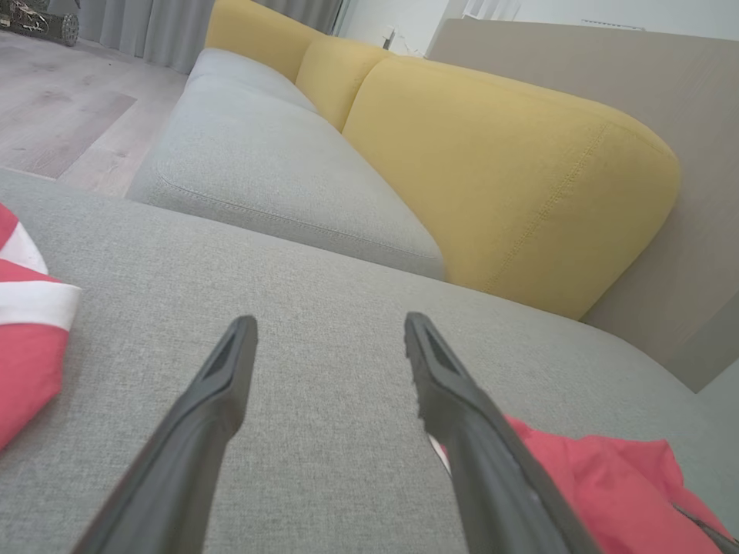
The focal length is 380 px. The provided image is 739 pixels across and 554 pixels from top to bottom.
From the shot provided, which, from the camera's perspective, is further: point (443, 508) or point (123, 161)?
point (123, 161)

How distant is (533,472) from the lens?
63 millimetres

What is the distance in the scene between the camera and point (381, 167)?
1175mm

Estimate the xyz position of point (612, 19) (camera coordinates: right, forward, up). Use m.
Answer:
(0.773, 1.273, 0.823)

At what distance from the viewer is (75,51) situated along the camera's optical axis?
223.9cm

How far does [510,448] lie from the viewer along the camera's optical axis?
0.220 feet

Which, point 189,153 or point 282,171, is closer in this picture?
point 189,153

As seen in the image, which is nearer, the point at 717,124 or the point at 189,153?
the point at 189,153

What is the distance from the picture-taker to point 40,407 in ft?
0.458

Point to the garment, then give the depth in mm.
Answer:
(606,477), 233 mm

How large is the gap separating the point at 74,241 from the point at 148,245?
5.1 cm

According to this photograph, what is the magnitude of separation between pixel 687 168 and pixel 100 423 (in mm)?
997

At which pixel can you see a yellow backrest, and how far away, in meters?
(490,168), 0.767 meters

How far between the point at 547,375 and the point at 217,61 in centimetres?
203.4

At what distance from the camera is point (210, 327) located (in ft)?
0.775

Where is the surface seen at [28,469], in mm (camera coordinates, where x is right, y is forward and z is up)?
(-136, 129, -77)

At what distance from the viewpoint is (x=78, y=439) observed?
14.6cm

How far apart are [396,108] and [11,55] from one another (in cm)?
204.4

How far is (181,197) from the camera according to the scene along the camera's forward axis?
1.650 feet
